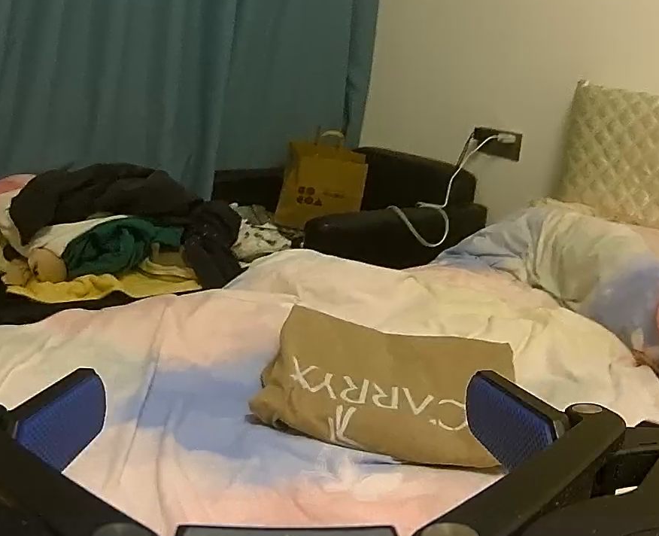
Depth to the spot at column 623, row 375, please. Use inches.
Answer: 29.8 inches
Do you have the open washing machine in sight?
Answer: no
